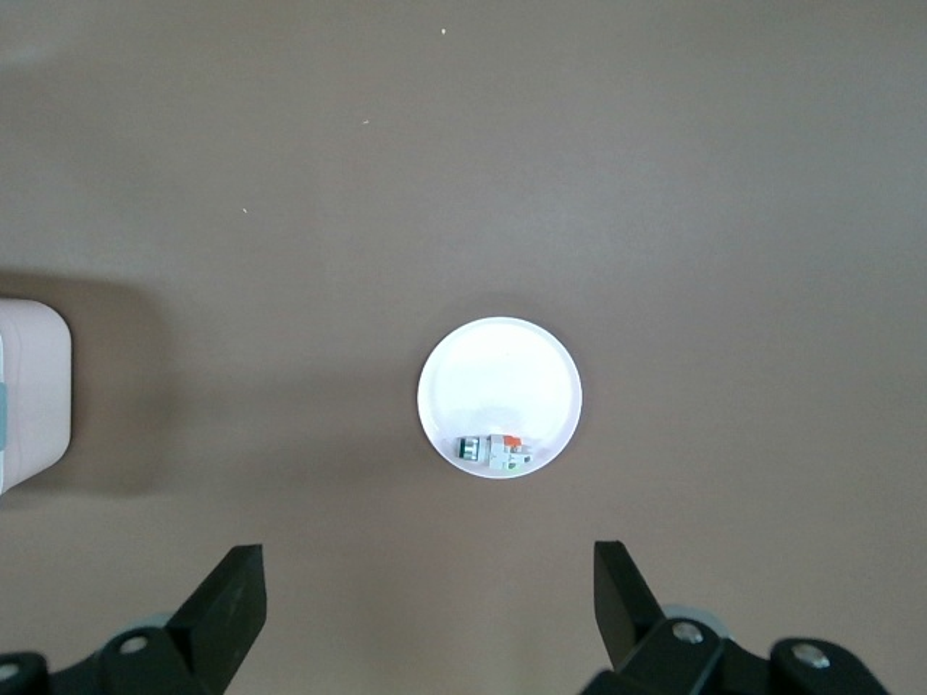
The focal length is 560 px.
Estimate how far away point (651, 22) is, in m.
0.600
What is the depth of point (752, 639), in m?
0.679
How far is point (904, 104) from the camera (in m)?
0.607
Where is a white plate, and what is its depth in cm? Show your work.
Pixel: (500, 380)
Endpoints: (417, 398), (582, 398)
Apparent span = 582 - 417 = 165 px
Physical span ≈ 18.7 cm
Depth = focal length * physical span / apparent span = 560 * 18.7 / 165 = 63.5 cm
